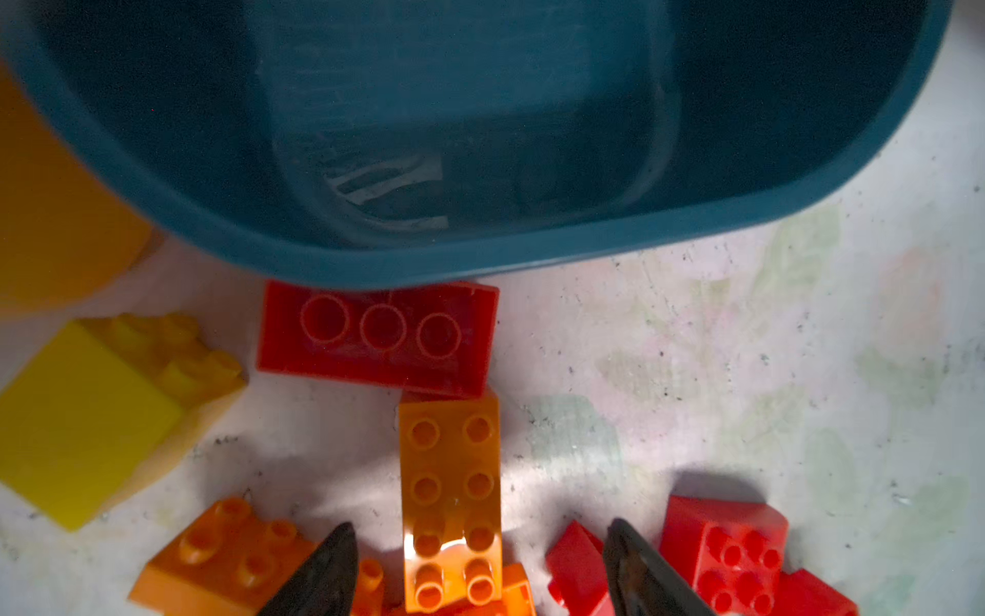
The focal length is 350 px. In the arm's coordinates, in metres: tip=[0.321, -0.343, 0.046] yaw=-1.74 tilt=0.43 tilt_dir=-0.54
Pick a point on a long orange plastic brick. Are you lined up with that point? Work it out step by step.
Long orange plastic brick: pixel (450, 468)
Where the gripper would land: (469, 506)
Error right in the picture ≈ -0.006 m
Error up in the picture ≈ 0.011 m
Picture right, in the arm's axes = (cos(yaw), sin(yaw)) = (cos(-1.74), sin(-1.74)) = (-0.168, -0.986)
Picture up, in the arm's axes = (-sin(yaw), cos(yaw)) = (0.986, -0.168)
Move = error right × picture right + error up × picture up = -0.006 × (-0.168, -0.986) + 0.011 × (0.986, -0.168) = (0.012, 0.004) m
New position = tip + move = (0.321, -0.343) + (0.012, 0.004) = (0.333, -0.339) m
Distance to move = √(0.012² + 0.004²) = 0.013 m
Lined up (within 0.02 m)? 0.013 < 0.02, so yes
